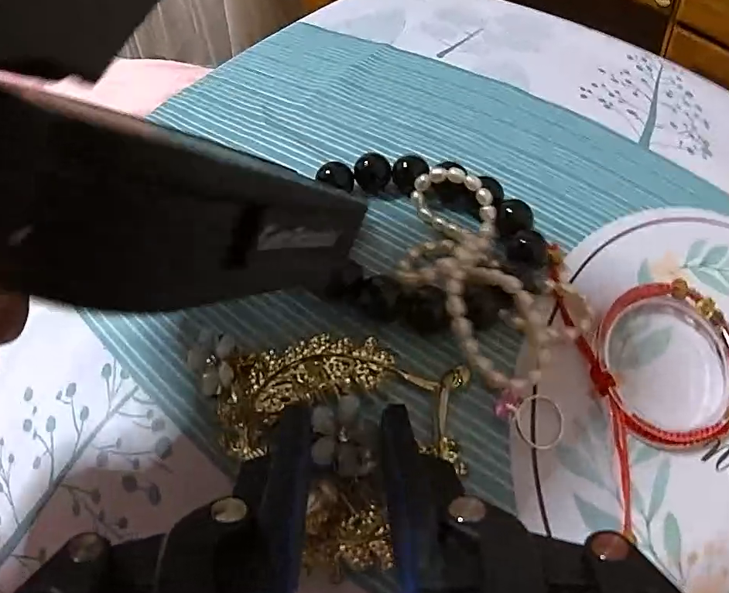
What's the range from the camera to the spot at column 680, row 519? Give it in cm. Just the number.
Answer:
10.9
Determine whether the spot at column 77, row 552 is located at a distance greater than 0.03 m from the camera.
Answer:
Yes.
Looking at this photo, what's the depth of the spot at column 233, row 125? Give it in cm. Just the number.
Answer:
22.5
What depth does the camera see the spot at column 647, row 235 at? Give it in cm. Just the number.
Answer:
17.0
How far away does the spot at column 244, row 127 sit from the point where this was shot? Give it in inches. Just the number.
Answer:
8.8
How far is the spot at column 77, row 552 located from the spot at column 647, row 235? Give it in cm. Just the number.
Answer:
20.9
